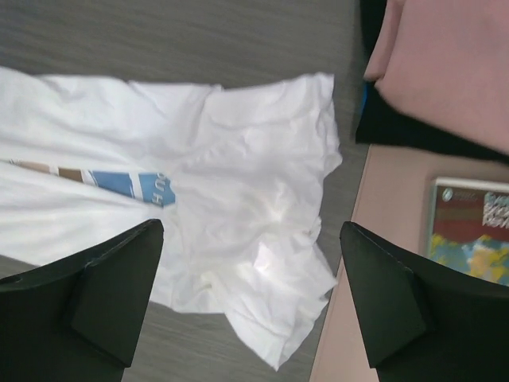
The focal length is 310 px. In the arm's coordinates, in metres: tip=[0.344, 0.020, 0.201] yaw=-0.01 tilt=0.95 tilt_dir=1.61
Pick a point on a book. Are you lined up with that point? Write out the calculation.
Book: at (467, 242)
Spot straight below the gripper: (262, 220)
Error right in the image ≈ 0.196 m
Error up in the image ≈ -0.018 m
Image right, in the arm's axes = (cos(yaw), sin(yaw)) = (cos(-0.01), sin(-0.01)) = (1.000, -0.010)
Image up, in the arm's axes = (-sin(yaw), cos(yaw)) = (0.010, 1.000)
Move = error right × image right + error up × image up = 0.196 × (1.000, -0.010) + (-0.018) × (0.010, 1.000) = (0.196, -0.020) m
Target = tip + move = (0.344, 0.020) + (0.196, -0.020) = (0.540, 0.000) m
Length of the move = √(0.196² + (-0.020)²) = 0.197 m
Lined up (within 0.02 m)? 0.197 ≥ 0.02, so no
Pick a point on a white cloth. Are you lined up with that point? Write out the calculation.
White cloth: at (246, 155)
Spot straight below the gripper: (262, 220)
Error right in the image ≈ -0.018 m
Error up in the image ≈ 0.068 m
Image right, in the arm's axes = (cos(yaw), sin(yaw)) = (cos(-0.01), sin(-0.01)) = (1.000, -0.010)
Image up, in the arm's axes = (-sin(yaw), cos(yaw)) = (0.010, 1.000)
Move = error right × image right + error up × image up = -0.018 × (1.000, -0.010) + 0.068 × (0.010, 1.000) = (-0.017, 0.068) m
Target = tip + move = (0.344, 0.020) + (-0.017, 0.068) = (0.327, 0.088) m
Length of the move = √((-0.017)² + 0.068²) = 0.070 m
Lined up (within 0.02 m)? 0.070 ≥ 0.02, so no
